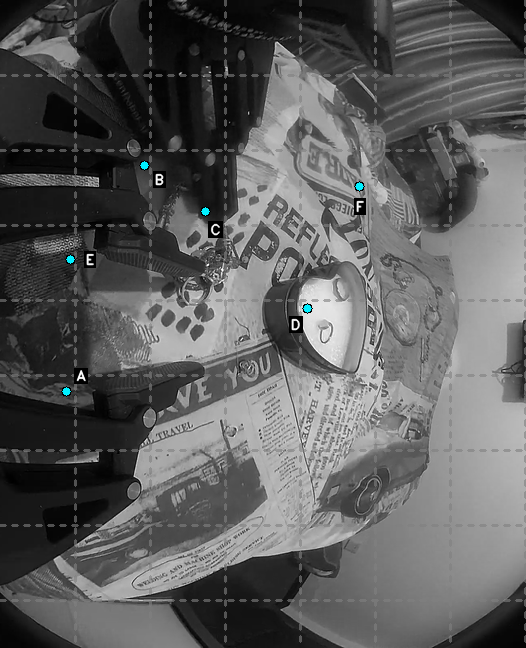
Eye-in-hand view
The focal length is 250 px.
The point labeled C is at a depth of 5.6 inches.
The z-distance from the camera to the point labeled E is 3.6 inches.
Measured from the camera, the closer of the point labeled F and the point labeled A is the point labeled A.
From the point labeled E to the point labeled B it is 2.5 inches.
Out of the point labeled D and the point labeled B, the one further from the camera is the point labeled D.
